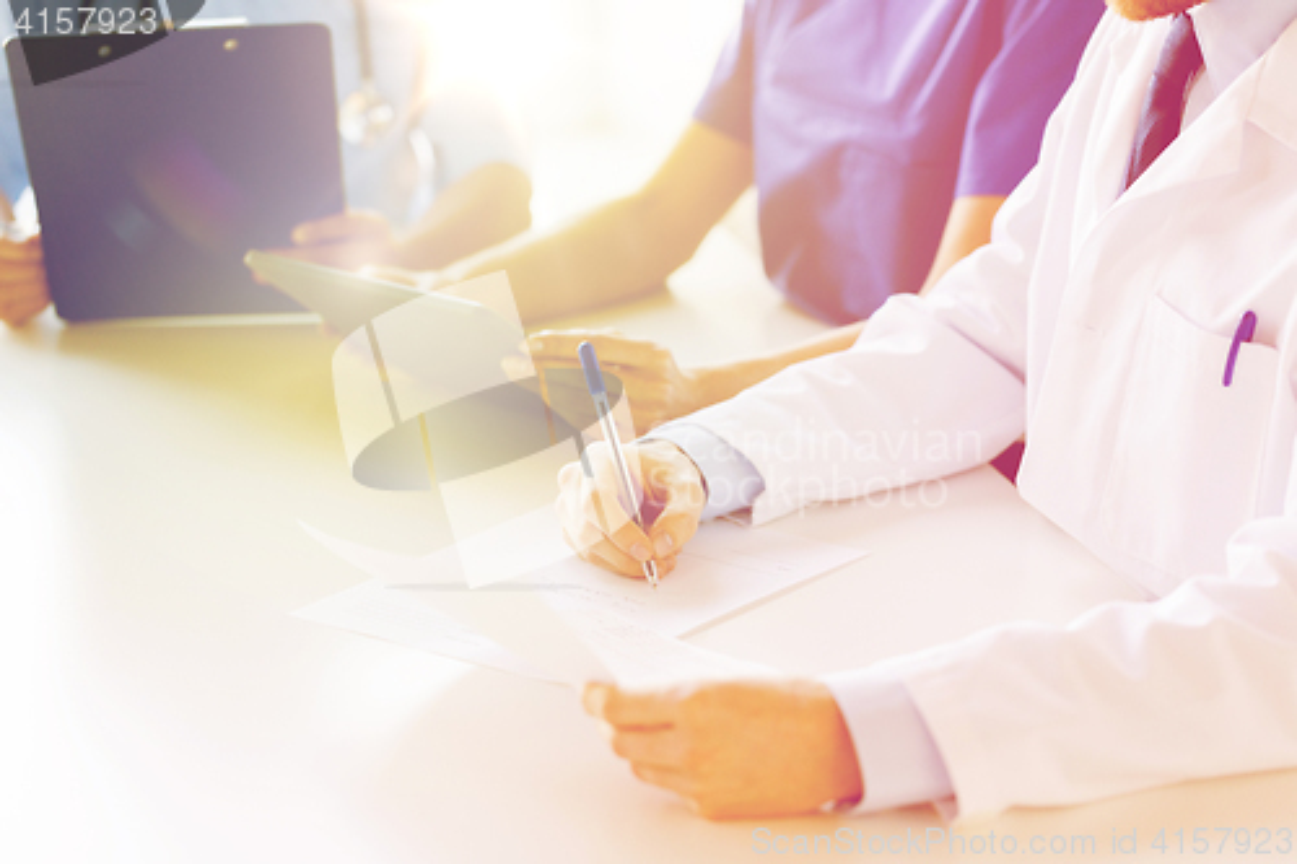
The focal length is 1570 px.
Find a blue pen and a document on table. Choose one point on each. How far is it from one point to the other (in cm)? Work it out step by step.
Blue pen: at (613, 442), depth ≈ 92.5 cm
Document on table: at (577, 605), depth ≈ 88.4 cm
Difference across the image ≈ 9.4 cm
Depth difference = 92.5 − 88.4 = 4.1 cm
Straight-line distance = √(difference across the image² + depth difference²) = √(9.4² + 4.1²) = 10.3 cm
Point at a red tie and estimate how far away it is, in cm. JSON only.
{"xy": [1166, 97], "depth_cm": 95.1}
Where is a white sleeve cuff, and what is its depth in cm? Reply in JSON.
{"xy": [891, 740], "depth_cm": 72.6}
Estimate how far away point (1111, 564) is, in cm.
92.1
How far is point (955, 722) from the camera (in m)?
0.728
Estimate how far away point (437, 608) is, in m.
0.888
